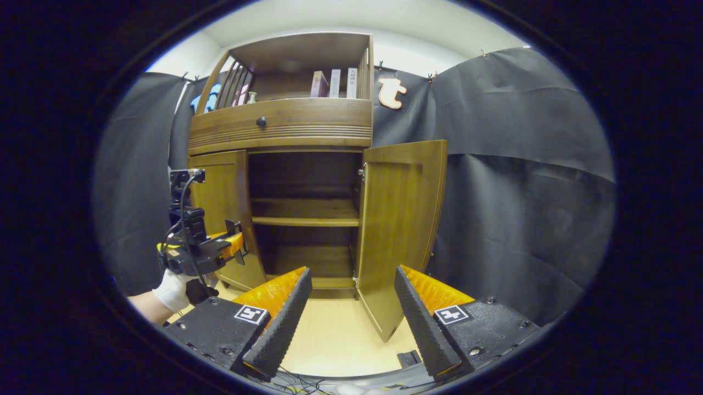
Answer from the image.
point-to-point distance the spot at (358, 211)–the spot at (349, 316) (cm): 42.3
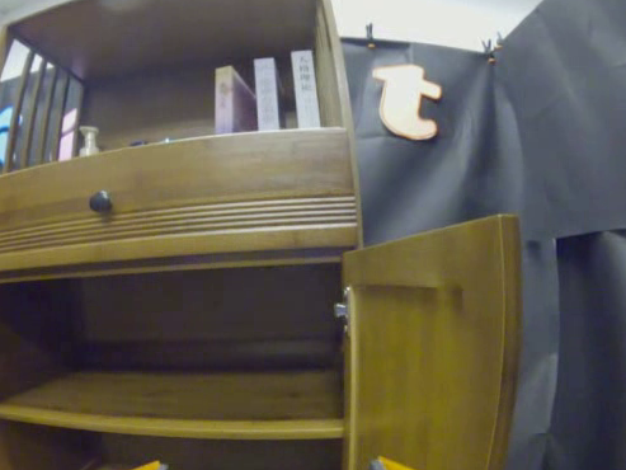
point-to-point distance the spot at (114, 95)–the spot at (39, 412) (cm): 79.4
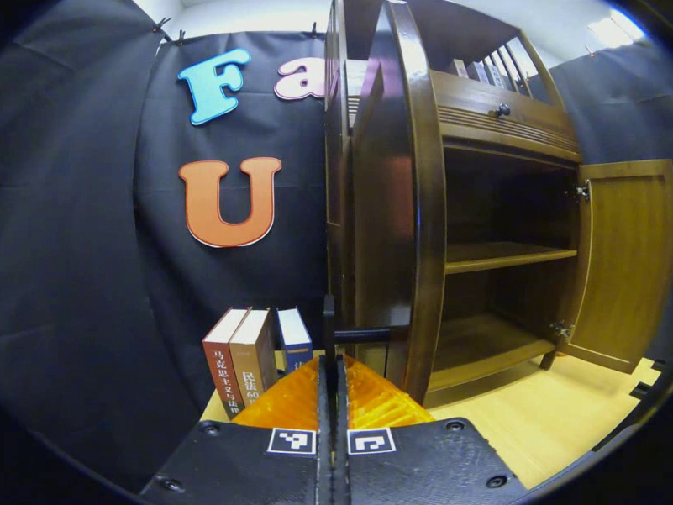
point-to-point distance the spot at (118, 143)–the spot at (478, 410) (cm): 114.7
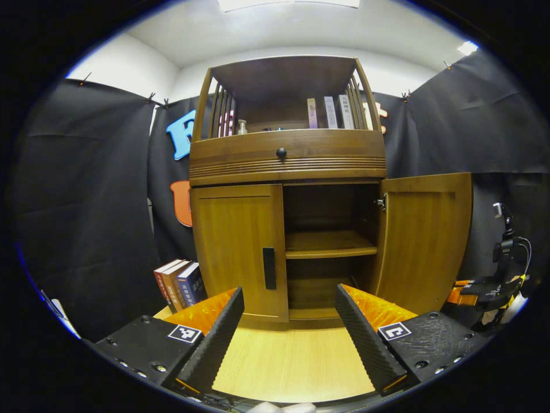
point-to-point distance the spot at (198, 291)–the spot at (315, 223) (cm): 57.4
